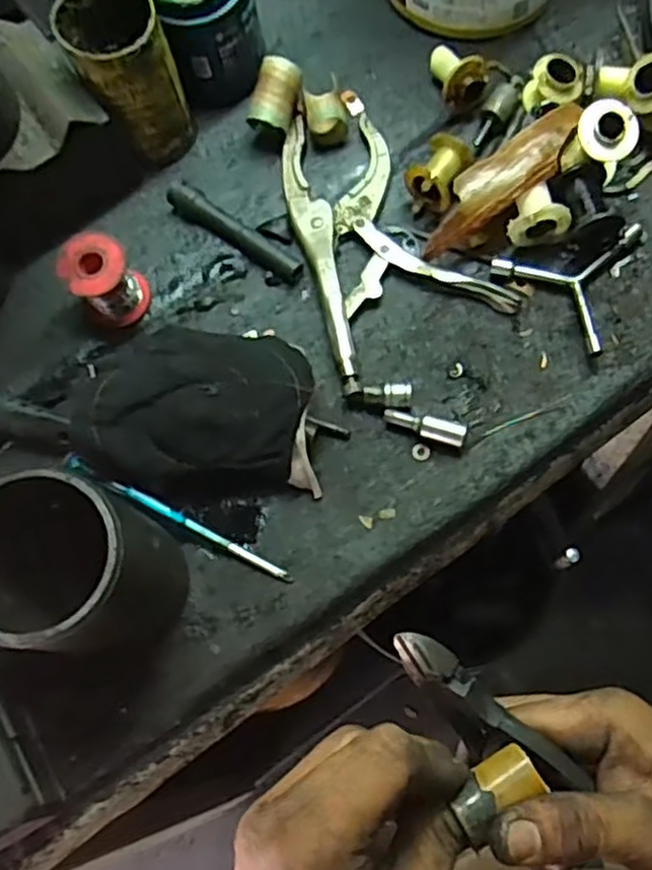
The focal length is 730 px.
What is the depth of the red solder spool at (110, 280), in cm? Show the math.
Edge pixels: (72, 237), (137, 324)
Real span across the line of sight ≈ 8.7 cm
Span in pixels = √((137 - 72)² + (324 - 237)²) = 109 px
Distance = focal length · real span / span in pixels = 730 · 8.7 / 109 = 58.3 cm
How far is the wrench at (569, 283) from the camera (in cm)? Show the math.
Edge pixels: (490, 260), (628, 260)
Real span across the line of sight ≈ 11.4 cm
Span in pixels = 628 - 490 = 138 px
Distance = focal length · real span / span in pixels = 730 · 11.4 / 138 = 60.3 cm
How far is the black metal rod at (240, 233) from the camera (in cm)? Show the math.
Edge pixels: (167, 190), (299, 278)
Real span across the line of sight ≈ 13.4 cm
Span in pixels = √((299 - 167)² + (278 - 190)²) = 159 px
Distance = focal length · real span / span in pixels = 730 · 13.4 / 159 = 61.5 cm
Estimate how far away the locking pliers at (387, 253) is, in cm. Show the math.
Edge pixels: (305, 96), (352, 396)
Real span across the line of sight ≈ 25.9 cm
Span in pixels = √((352 - 305)² + (396 - 96)²) = 304 px
Distance = focal length · real span / span in pixels = 730 · 25.9 / 304 = 62.2 cm
